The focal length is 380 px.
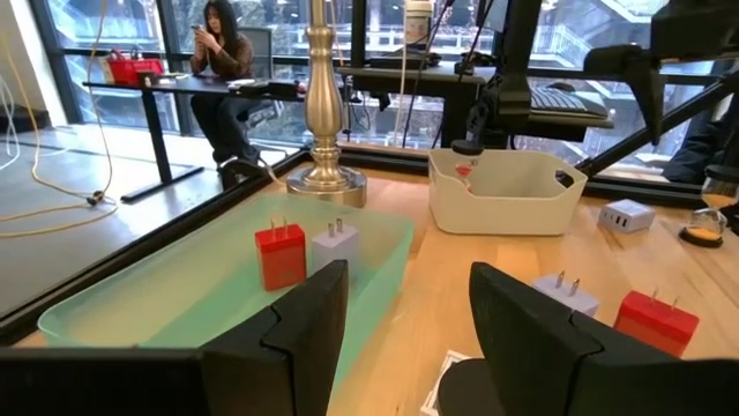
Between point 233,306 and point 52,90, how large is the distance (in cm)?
469.6

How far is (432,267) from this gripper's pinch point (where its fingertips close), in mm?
331

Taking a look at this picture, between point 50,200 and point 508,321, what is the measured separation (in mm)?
3304

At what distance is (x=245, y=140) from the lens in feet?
9.827

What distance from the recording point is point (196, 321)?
339 millimetres

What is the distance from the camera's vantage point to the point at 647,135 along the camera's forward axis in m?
0.577

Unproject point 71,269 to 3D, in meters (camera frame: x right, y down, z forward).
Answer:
(-1.496, 0.288, 1.832)

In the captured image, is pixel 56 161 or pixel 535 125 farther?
pixel 56 161

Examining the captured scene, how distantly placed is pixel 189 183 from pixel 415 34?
227.5 cm

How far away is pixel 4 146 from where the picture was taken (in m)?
3.440

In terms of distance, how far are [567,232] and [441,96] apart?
0.683 meters

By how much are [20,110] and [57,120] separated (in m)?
0.275

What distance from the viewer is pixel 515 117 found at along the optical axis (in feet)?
1.982

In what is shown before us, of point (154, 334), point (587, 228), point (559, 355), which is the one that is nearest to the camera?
point (559, 355)

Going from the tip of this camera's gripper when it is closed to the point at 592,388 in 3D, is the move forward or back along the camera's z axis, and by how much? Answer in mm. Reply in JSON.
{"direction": "back", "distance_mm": 55}

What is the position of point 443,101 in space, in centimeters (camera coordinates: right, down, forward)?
(20.8, -32.4, 109.6)

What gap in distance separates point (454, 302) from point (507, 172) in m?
0.308

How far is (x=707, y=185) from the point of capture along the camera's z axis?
48.5cm

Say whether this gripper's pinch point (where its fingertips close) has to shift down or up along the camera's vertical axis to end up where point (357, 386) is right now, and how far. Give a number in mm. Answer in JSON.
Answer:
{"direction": "down", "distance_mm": 113}

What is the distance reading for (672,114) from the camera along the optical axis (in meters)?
0.554

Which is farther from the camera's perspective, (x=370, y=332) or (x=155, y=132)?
(x=155, y=132)

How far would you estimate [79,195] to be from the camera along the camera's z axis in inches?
102.07

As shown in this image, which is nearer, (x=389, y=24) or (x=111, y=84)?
(x=111, y=84)

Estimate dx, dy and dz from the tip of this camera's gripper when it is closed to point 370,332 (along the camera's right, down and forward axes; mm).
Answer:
(-13, 87, 220)

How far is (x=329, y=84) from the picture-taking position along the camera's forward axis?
20.34 inches

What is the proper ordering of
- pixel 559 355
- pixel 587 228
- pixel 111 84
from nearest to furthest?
pixel 559 355 < pixel 587 228 < pixel 111 84

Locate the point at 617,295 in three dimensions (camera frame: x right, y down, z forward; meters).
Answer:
(0.259, 0.089, 0.393)
